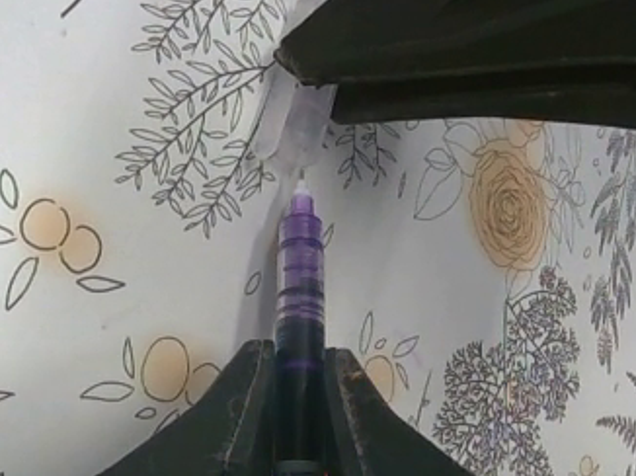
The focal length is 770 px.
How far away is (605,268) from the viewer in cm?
27.3

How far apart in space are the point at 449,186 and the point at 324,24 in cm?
7.0

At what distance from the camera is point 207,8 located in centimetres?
16.9

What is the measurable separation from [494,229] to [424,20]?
9.3 cm

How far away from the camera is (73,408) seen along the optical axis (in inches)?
5.42

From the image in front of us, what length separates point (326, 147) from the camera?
188 millimetres

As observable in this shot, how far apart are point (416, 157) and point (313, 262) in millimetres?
67

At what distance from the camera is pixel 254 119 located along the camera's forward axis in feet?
0.571

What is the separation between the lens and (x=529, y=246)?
0.242m

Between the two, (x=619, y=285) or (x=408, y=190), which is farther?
(x=619, y=285)

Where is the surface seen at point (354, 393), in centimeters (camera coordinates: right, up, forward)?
(0.5, -2.3, 11.4)

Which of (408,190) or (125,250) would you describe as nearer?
(125,250)

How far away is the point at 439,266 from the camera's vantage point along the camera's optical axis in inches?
8.33

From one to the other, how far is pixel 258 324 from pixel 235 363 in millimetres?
39

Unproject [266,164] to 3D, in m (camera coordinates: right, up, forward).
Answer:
(-0.012, 0.016, 0.175)

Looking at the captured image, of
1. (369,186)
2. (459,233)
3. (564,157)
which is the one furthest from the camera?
(564,157)

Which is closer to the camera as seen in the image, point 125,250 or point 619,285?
point 125,250

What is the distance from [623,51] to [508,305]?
11.4 cm

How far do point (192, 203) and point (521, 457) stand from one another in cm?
13.2

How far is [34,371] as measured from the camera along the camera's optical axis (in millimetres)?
134

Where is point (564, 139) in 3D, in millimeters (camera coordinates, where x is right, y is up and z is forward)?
(84, 33, 263)

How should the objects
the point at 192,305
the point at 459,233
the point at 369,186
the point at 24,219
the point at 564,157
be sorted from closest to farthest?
1. the point at 24,219
2. the point at 192,305
3. the point at 369,186
4. the point at 459,233
5. the point at 564,157

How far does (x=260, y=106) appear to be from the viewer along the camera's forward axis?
175 millimetres
